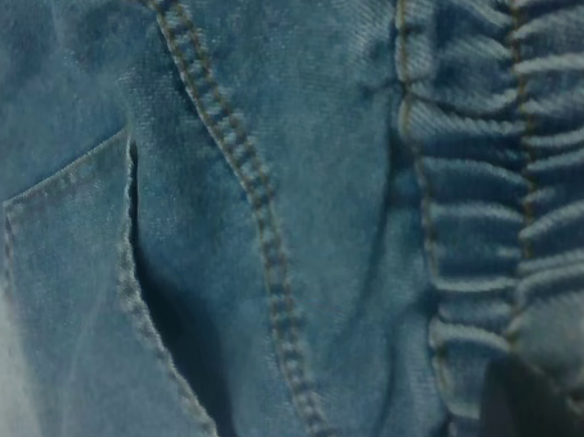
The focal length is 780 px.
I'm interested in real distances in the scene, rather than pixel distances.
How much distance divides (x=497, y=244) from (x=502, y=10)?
0.038 metres

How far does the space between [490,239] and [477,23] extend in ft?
0.116

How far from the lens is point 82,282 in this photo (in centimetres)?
24.5

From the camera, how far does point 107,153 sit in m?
0.223

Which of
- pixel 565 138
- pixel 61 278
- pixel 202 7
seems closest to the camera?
pixel 565 138

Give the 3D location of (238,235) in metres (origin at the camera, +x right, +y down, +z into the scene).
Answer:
(-0.013, 0.004, 0.191)

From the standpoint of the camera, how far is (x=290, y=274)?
0.587ft

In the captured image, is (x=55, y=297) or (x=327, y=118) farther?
(x=55, y=297)

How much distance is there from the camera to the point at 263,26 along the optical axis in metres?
0.164

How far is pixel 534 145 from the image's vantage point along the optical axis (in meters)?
0.126

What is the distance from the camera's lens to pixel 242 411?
20.0cm

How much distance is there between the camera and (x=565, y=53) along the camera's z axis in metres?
0.121

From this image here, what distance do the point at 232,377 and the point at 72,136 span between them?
91 mm

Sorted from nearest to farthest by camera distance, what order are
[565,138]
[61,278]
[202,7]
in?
1. [565,138]
2. [202,7]
3. [61,278]

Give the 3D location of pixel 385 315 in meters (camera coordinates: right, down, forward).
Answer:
(0.018, 0.019, 0.155)

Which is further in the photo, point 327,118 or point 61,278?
point 61,278

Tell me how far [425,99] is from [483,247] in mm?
27

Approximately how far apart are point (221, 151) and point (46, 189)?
0.094 meters

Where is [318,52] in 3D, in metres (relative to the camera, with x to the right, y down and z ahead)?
(0.005, -0.032, 0.152)

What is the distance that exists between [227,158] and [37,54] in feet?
0.279

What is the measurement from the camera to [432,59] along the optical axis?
0.131 metres

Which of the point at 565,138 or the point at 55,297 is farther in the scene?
the point at 55,297

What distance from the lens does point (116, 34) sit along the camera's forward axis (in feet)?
0.616
